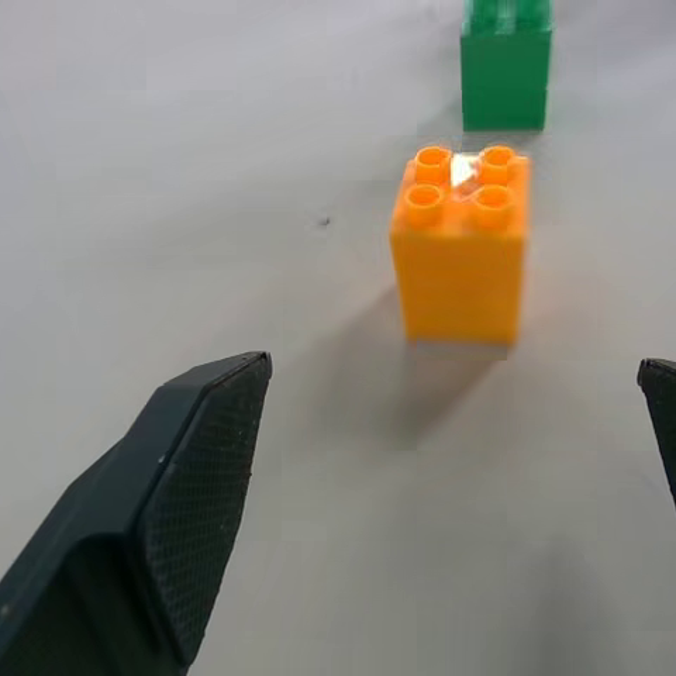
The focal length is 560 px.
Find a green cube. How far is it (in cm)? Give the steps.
Position in the image: (506, 55)
Endpoints: (461, 66), (548, 66)
Apparent size = 548 - 461 = 87 px
True size ≈ 3.4 cm
Depth = focal length * true size / apparent size = 560 * 3.4 / 87 = 21.9 cm
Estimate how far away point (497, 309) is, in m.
0.149
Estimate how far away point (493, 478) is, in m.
0.130
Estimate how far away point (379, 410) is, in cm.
15.0
